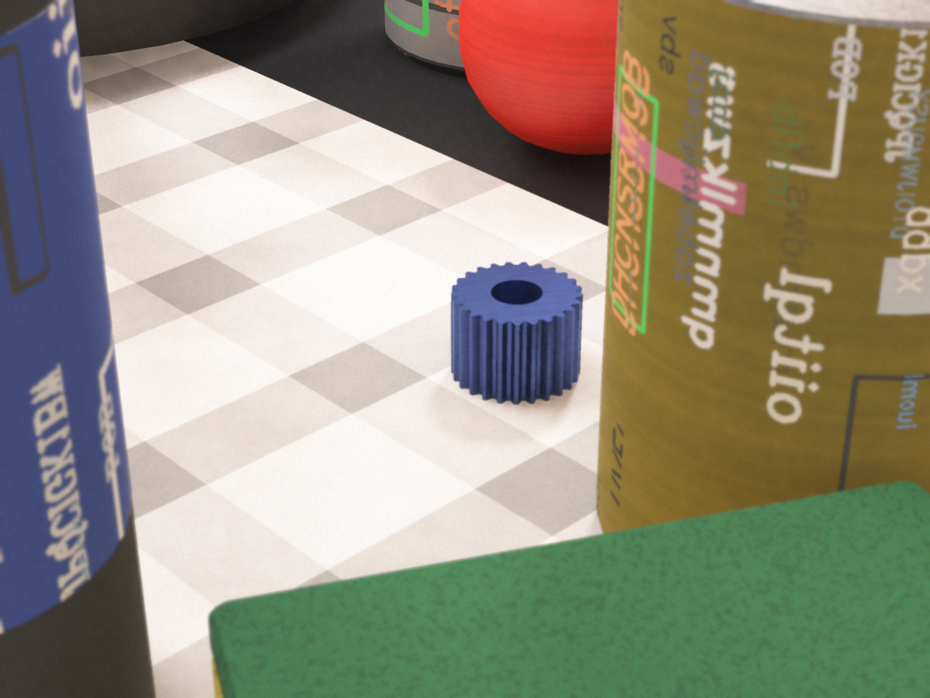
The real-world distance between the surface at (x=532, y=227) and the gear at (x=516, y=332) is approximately 8 centimetres.
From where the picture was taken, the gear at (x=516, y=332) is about 33 centimetres away.
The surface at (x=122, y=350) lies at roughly 36 centimetres from the camera.
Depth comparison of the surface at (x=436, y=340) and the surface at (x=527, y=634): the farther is the surface at (x=436, y=340).
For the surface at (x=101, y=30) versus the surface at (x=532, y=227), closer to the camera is the surface at (x=532, y=227).
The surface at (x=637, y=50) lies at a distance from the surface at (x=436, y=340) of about 12 centimetres.
